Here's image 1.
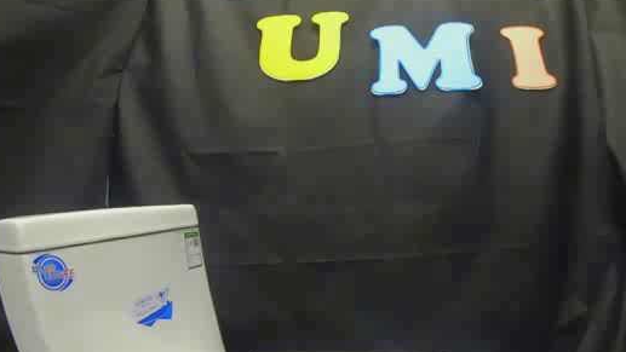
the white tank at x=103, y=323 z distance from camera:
0.409 meters
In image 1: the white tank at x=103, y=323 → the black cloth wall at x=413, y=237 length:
0.887 meters
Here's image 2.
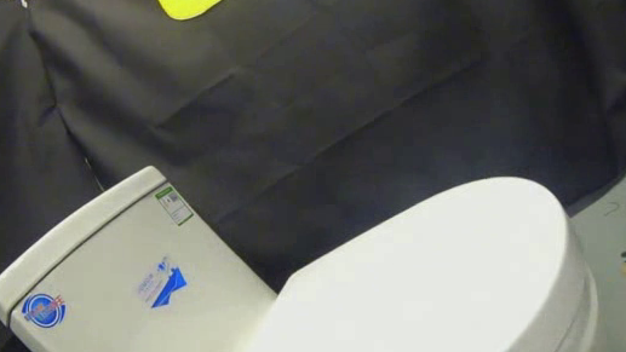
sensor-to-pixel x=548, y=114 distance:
0.925 meters
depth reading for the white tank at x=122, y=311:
0.407 meters
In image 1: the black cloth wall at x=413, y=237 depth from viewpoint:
1.098 meters
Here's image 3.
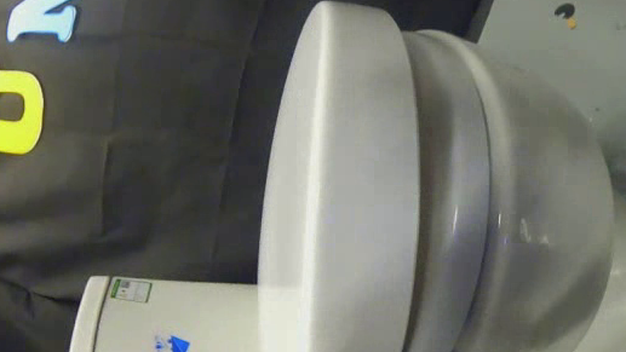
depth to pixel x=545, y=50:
0.688 meters
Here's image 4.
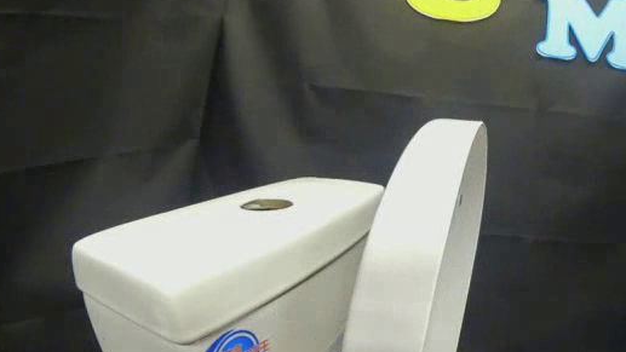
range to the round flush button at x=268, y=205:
0.341 meters
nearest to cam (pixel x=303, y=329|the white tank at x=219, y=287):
the white tank at x=219, y=287
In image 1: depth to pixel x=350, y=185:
1.172 meters
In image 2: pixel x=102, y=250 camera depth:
0.434 meters
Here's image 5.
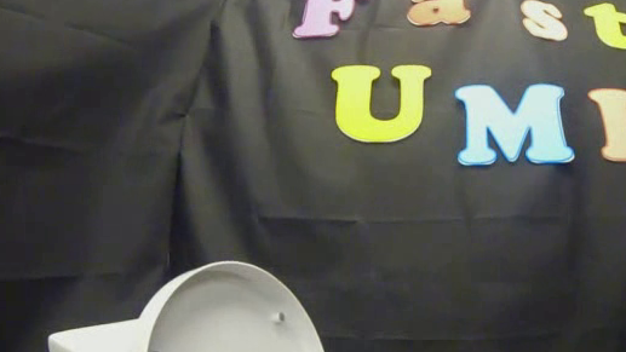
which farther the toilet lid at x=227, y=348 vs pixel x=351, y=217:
pixel x=351, y=217
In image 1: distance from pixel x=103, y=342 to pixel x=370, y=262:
0.833 meters
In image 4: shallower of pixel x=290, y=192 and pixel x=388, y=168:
pixel x=290, y=192
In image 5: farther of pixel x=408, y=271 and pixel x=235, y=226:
pixel x=235, y=226
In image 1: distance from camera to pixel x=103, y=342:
0.397 meters
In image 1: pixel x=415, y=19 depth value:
1.278 meters
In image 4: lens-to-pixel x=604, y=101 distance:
0.856 meters
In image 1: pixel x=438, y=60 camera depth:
1.222 meters
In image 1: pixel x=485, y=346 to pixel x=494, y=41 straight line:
1.155 meters
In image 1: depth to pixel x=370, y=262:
1.104 meters
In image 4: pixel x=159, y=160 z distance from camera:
0.976 meters
